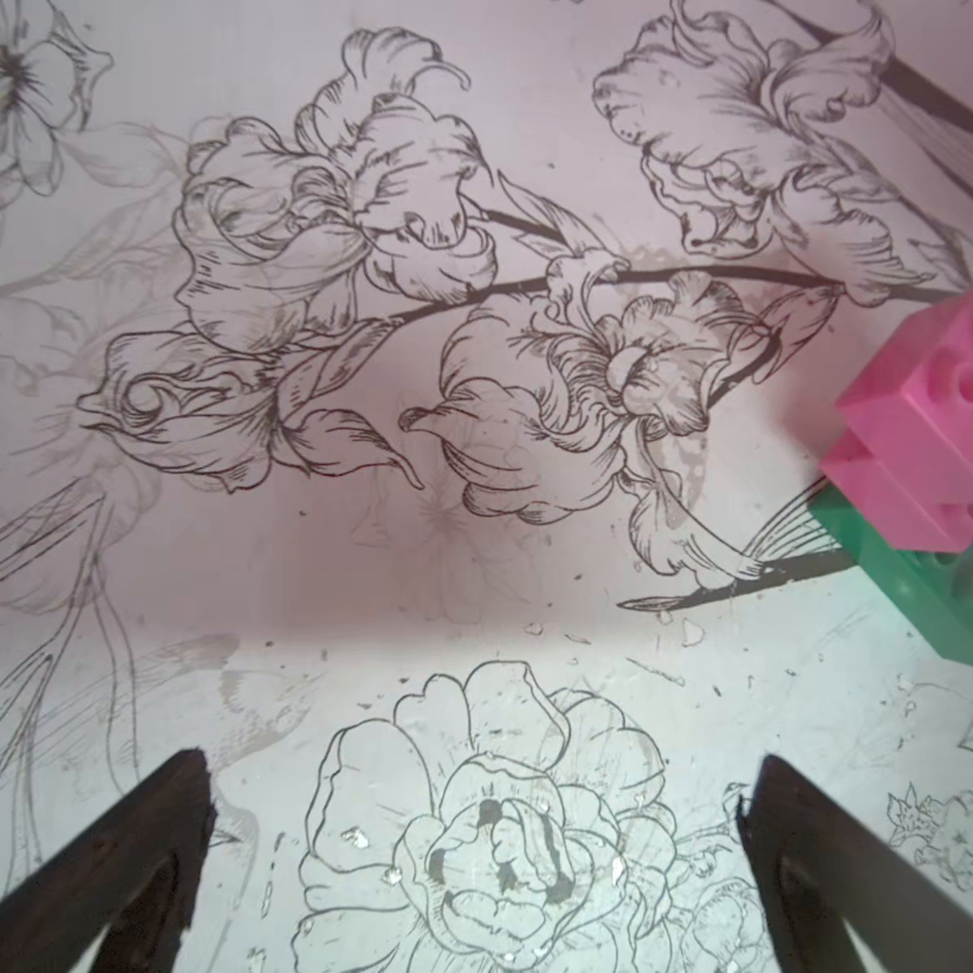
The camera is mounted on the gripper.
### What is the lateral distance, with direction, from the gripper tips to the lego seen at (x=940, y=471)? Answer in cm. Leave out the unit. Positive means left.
-10.1

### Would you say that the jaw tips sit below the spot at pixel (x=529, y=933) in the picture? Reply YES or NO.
NO

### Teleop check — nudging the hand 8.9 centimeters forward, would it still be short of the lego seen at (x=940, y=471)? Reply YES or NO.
NO

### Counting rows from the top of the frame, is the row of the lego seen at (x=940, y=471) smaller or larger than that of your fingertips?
smaller

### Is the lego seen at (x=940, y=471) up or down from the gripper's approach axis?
up

